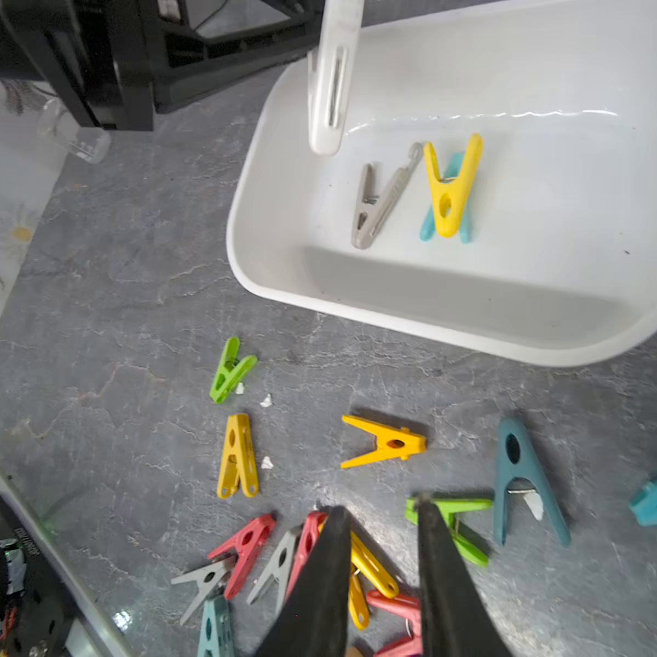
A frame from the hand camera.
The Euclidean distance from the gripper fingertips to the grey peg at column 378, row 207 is 20.1 centimeters.
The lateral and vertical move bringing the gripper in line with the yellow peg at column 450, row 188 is 4.2 centimeters to the right and 5.4 centimeters up.
